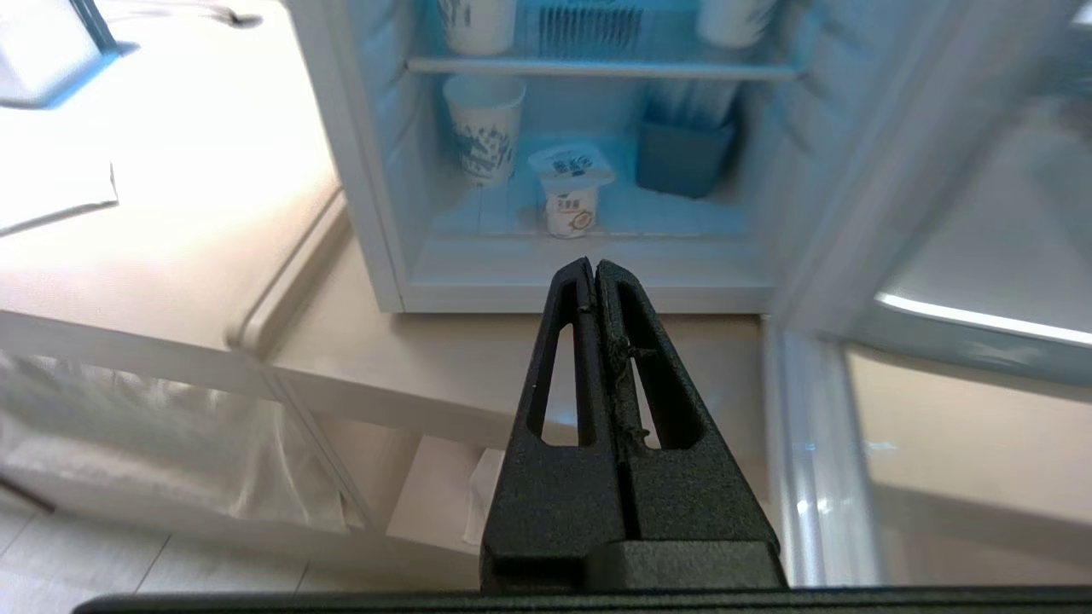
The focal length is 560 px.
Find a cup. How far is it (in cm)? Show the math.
Position in the image: (487, 32)
Edges: (444, 27), (514, 27)
Apparent size = 514 - 444 = 70 px
True size ~ 5.2 cm
Distance from the camera = focal length * true size / apparent size = 560 * 5.2 / 70 = 41.6 cm
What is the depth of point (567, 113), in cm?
59.5
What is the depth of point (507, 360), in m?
0.489
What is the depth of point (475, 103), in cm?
49.1
